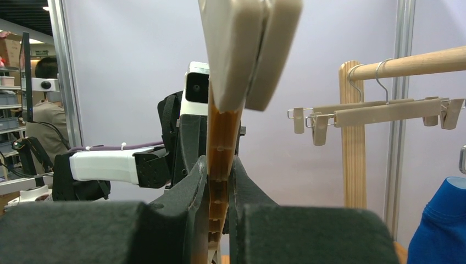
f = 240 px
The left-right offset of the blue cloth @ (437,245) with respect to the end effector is 15.1 centimetres right.
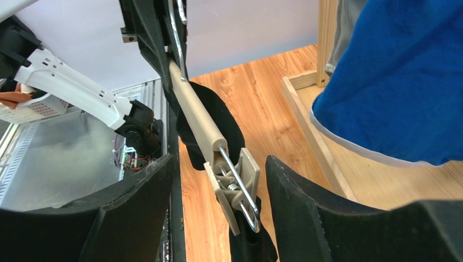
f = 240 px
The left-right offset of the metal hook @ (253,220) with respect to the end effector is 1.9 centimetres right.
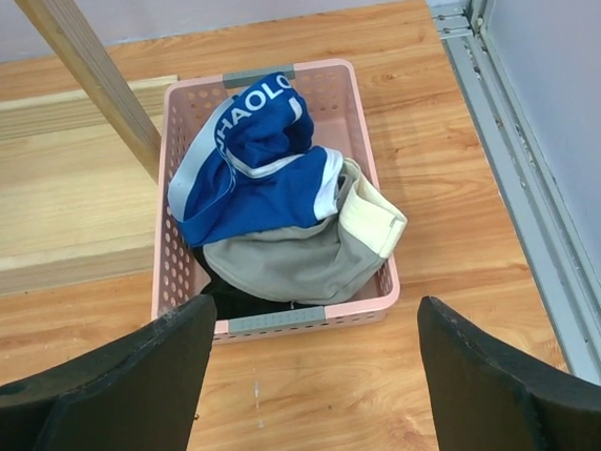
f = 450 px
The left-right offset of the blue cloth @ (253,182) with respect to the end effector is 7.3 centimetres left.
